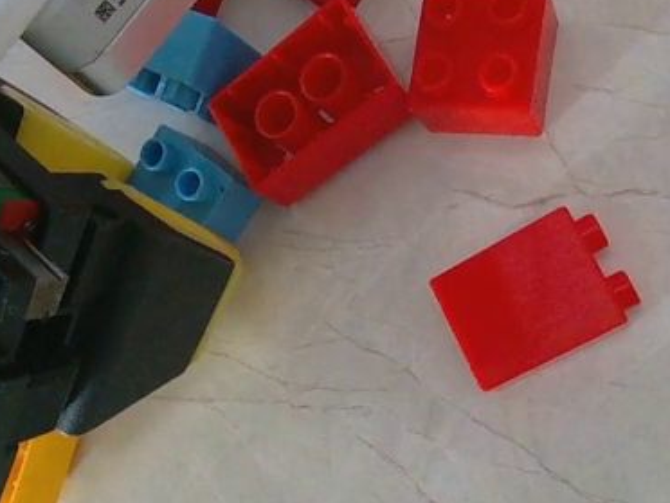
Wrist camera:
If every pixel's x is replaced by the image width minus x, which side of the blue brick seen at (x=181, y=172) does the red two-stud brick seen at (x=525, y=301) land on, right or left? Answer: Left.
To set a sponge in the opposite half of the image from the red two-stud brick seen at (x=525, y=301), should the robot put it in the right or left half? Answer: Left.
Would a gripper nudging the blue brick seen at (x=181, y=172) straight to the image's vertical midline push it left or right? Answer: Right.
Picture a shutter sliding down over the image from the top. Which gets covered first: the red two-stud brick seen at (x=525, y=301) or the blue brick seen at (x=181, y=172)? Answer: The blue brick.
